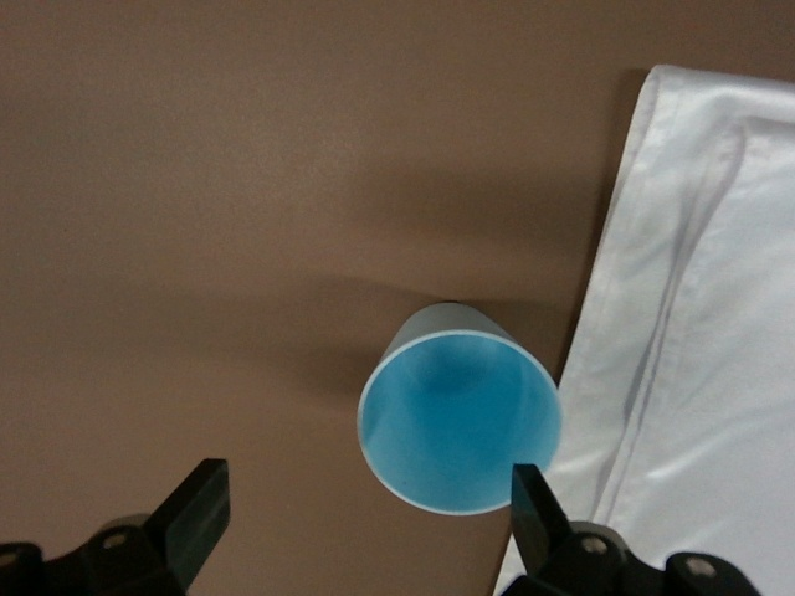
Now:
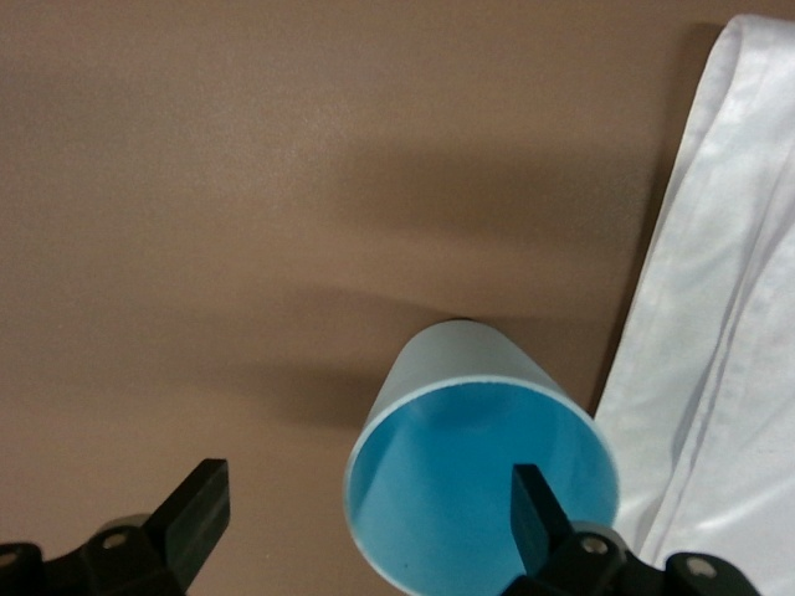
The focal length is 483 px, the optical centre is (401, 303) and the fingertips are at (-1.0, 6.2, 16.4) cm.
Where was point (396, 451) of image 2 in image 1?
[396, 405]
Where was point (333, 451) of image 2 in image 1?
[344, 413]
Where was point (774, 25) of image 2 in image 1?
[683, 73]
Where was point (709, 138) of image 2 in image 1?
[640, 157]
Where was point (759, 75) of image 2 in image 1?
[673, 109]
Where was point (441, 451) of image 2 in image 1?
[433, 409]
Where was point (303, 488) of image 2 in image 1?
[318, 445]
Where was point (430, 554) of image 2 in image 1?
[422, 475]
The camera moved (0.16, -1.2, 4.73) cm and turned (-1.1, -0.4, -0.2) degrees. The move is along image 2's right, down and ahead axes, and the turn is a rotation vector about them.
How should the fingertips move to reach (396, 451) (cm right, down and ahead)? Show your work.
Same point in image 1: (396, 405)
Lens distortion: small
With the camera's turn undone = (396, 405) rotated by (1.1, 0.4, 0.2) degrees = (399, 395)
Disparity in y = 395 − 451 = -56 px
Pixels from centre = 395 − 303 = 92 px
Depth = (focal length × move down − pixels from centre × move ahead) ÷ disparity = (483 × (-1.2) − 92 × 4.73) ÷ (-56) = (-579.6 − 435.16) ÷ (-56) = -1014.76 ÷ (-56) = 18.1 cm
Right of the camera = (x − centre x) × depth ÷ focal length = (396 − 401) × 18.1 ÷ 483 = -0.2 cm
Down from the camera = (y − centre y) × depth ÷ focal length = (451 − 303) × 18.1 ÷ 483 = 5.5 cm
Offset = (right, down, depth) − fingertips = (-0.2, 5.5, 18.1) − (-1.0, 6.2, 16.4) = (0.8, -0.7, 1.7) cm
Would the fingertips close on that exact spot? no
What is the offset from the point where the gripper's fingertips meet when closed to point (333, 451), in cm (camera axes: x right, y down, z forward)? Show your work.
Same point in image 1: (344, 413)
Lens distortion: small
With the camera's turn undone = (344, 413) rotated by (1.1, 0.4, 0.2) degrees = (347, 403)
Disparity in y = 403 − 451 = -48 px
Pixels from centre = 403 − 303 = 100 px
Depth = (focal length × move down − pixels from centre × move ahead) ÷ disparity = (483 × (-1.2) − 100 × 4.73) ÷ (-48) = (-579.6 − 473) ÷ (-48) = -1052.6 ÷ (-48) = 21.9 cm
Right of the camera = (x − centre x) × depth ÷ focal length = (333 − 401) × 21.9 ÷ 483 = -3.1 cm
Down from the camera = (y − centre y) × depth ÷ focal length = (451 − 303) × 21.9 ÷ 483 = 6.7 cm
Offset = (right, down, depth) − fingertips = (-3.1, 6.7, 21.9) − (-1.0, 6.2, 16.4) = (-2.1, 0.5, 5.5) cm
Would the fingertips close on that exact spot? no
